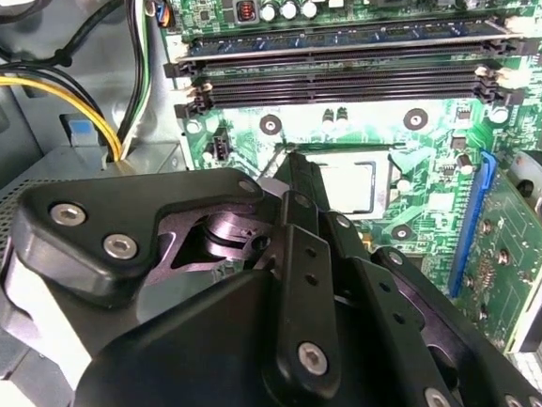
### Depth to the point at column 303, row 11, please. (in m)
about 0.157 m

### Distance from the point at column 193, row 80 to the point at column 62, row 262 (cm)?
about 14.0 cm

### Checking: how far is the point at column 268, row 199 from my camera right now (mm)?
about 125 mm

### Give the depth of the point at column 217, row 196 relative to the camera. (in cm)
about 10.2 cm

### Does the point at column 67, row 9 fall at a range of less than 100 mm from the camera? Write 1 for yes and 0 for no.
0

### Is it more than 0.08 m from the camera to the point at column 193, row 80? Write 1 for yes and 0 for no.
1

